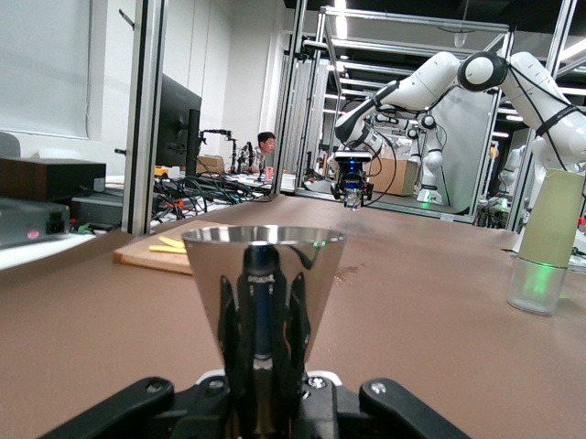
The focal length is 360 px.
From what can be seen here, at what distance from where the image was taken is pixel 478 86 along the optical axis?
94.6 centimetres

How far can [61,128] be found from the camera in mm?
2695

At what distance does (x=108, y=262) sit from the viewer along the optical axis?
0.537 meters

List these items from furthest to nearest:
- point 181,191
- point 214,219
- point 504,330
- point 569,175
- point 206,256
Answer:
1. point 181,191
2. point 214,219
3. point 569,175
4. point 504,330
5. point 206,256

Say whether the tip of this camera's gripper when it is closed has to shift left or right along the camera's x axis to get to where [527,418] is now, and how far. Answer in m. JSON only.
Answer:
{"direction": "right", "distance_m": 0.213}

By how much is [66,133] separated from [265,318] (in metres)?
3.278

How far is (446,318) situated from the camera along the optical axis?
507mm

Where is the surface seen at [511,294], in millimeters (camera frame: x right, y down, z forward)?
(373, 124, 610)

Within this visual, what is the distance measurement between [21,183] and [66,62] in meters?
2.650

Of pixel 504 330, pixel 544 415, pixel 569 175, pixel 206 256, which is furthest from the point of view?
pixel 569 175

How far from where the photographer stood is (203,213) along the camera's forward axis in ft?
3.488

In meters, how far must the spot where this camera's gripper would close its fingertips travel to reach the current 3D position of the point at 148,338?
0.232

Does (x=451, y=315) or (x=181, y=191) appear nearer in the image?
(x=451, y=315)

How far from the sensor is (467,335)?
0.460 m

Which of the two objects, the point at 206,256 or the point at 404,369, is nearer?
the point at 206,256

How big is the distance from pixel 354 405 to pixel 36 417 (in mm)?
239

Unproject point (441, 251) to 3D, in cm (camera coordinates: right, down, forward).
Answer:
(40.5, 7.9, 98.4)

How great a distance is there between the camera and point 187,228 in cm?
75.6

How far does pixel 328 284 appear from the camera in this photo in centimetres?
10.5

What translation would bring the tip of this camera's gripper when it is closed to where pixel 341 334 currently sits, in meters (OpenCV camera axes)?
(0.063, 0.067, 0.249)

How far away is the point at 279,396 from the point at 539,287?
622mm

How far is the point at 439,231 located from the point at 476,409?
1150mm

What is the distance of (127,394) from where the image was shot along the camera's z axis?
4.29 inches

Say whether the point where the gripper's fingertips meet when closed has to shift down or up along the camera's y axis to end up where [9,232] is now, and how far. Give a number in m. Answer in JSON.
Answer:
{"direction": "up", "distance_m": 0.048}

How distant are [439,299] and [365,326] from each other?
0.205 m

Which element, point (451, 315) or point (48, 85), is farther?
point (48, 85)

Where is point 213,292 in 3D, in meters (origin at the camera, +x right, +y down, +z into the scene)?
(-0.022, 0.019, 0.096)
